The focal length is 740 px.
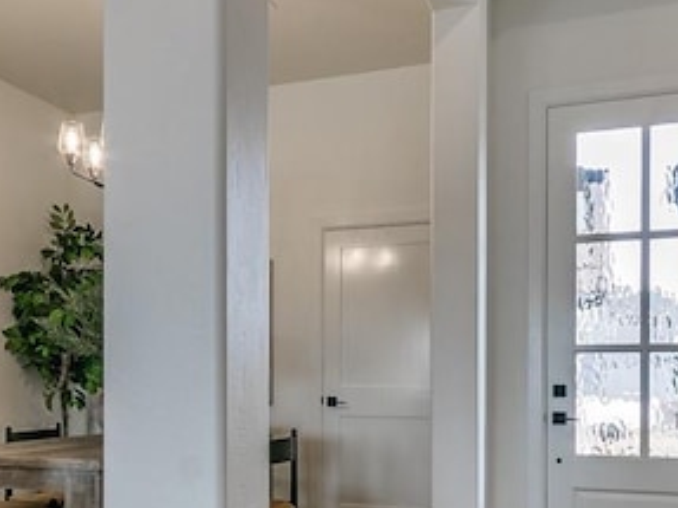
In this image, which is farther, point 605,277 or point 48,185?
point 48,185

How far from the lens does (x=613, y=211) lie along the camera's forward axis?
12.3 ft

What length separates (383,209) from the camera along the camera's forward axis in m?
5.01

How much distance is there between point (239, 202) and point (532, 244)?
282 cm

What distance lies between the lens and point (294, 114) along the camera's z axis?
5.35m

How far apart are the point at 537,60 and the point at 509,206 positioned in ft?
2.46

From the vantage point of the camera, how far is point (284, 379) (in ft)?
16.8

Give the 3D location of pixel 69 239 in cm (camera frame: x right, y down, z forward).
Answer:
(-192, -7, 537)

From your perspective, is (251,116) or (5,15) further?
(5,15)

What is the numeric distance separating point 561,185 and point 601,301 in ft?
2.04

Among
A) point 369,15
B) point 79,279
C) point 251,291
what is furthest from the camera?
point 79,279

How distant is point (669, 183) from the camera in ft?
12.1

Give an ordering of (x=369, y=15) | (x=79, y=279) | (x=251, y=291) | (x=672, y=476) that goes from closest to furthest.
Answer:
(x=251, y=291) → (x=672, y=476) → (x=369, y=15) → (x=79, y=279)

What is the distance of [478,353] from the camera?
10.7 feet

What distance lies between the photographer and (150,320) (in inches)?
47.3

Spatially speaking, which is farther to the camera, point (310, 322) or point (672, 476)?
point (310, 322)

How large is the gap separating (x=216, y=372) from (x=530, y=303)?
2885mm

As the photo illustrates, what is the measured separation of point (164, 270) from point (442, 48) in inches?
103

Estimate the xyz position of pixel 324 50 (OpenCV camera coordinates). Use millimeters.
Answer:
(-88, -1219, 4858)

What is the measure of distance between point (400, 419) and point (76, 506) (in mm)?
2521

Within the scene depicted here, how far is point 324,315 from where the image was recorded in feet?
16.7

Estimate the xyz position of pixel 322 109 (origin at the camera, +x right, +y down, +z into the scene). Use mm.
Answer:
(-114, -945, 5293)

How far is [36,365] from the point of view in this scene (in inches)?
203
